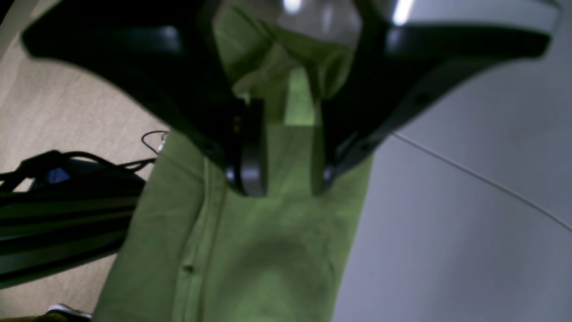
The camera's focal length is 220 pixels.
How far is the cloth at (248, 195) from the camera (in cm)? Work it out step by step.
True span ≈ 14.0 cm
Endpoints: (157, 160), (353, 235)
Span in pixels = sqrt((353 - 157)^2 + (235 - 160)^2) = 210 px
Depth = focal length * true span / span in pixels = 220 * 14.0 / 210 = 14.7 cm
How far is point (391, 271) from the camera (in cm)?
15.2
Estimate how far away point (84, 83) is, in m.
0.98
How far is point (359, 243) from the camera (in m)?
0.15
